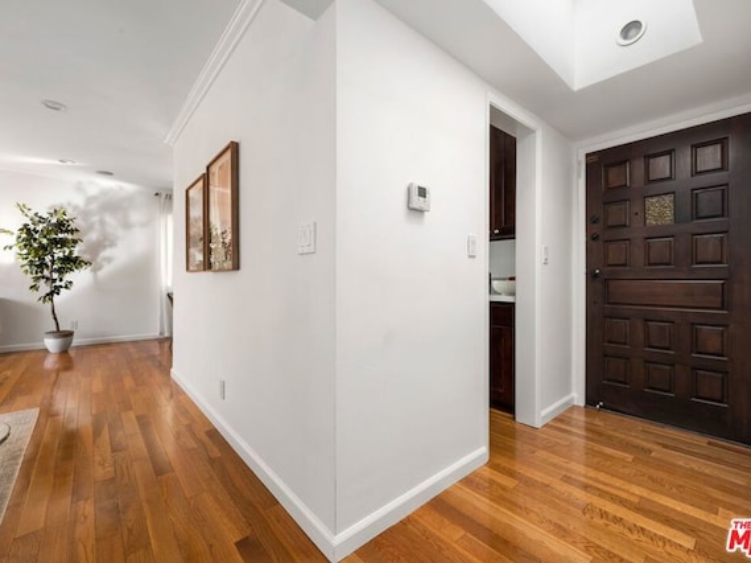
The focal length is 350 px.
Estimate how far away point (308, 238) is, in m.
1.419
